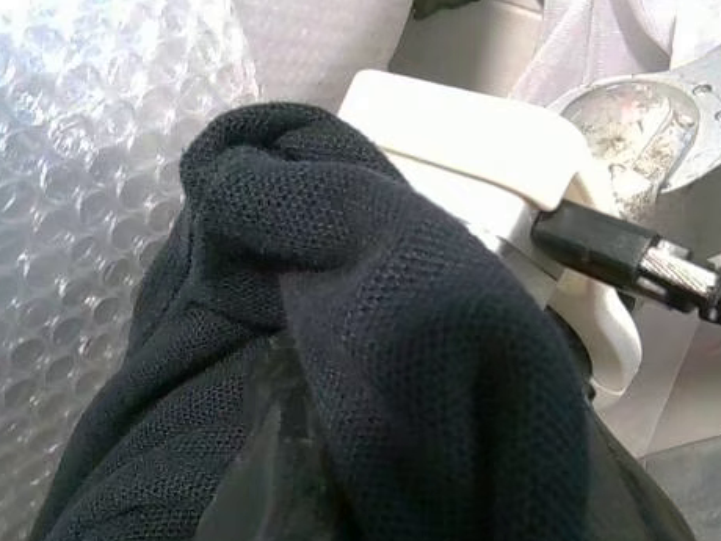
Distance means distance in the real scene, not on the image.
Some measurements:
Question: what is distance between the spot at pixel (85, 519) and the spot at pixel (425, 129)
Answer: Approximately 8.1 cm.

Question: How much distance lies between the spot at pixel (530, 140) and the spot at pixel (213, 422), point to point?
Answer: Approximately 6.3 cm.

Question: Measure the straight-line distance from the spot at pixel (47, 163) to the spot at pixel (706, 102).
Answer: Approximately 16.2 cm.

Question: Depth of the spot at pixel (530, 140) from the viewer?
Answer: Approximately 9.3 cm.

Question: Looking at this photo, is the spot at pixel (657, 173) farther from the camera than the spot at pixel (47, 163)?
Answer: Yes.

